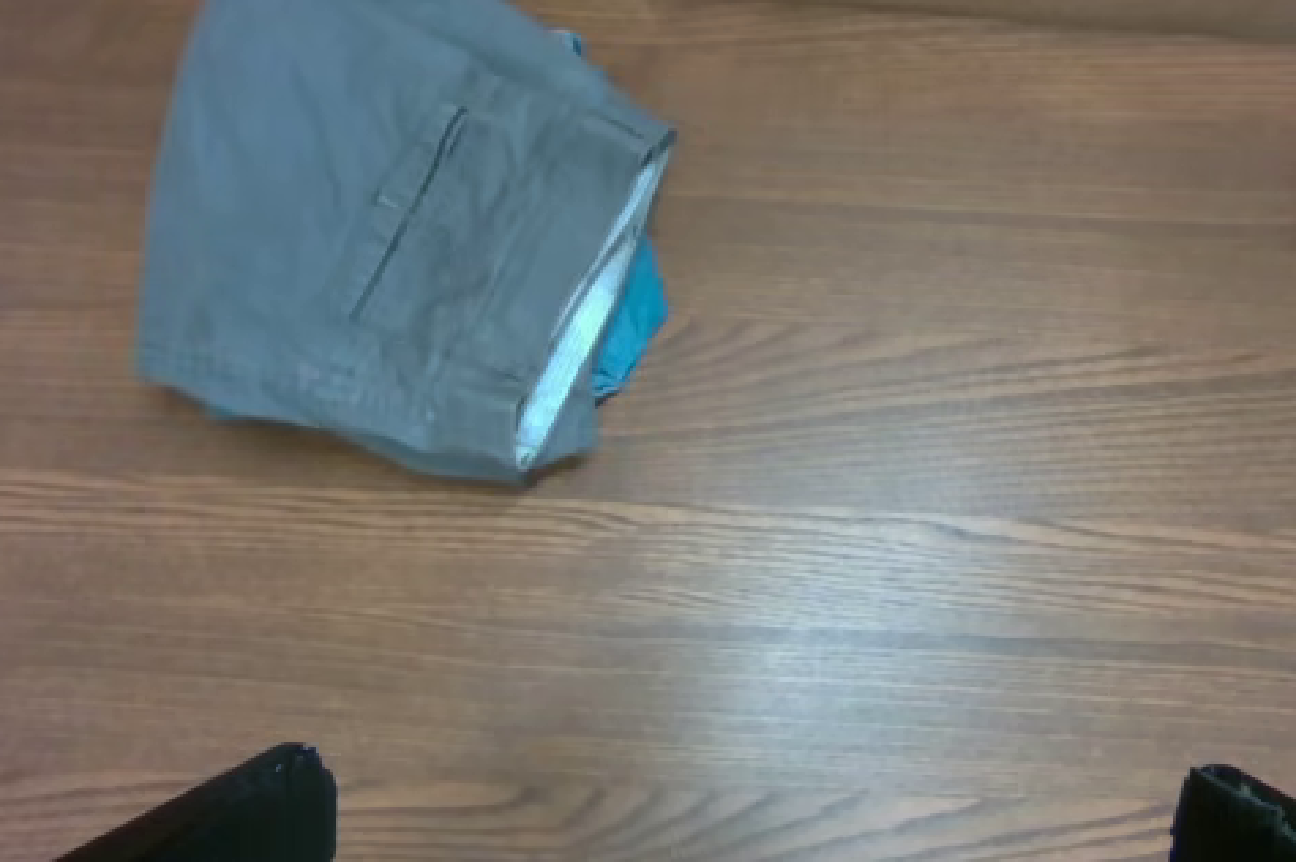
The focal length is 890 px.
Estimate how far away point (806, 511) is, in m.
0.535
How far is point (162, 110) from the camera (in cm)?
57.8
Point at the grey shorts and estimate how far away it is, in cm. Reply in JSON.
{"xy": [413, 165], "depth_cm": 46.8}
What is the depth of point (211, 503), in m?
0.512
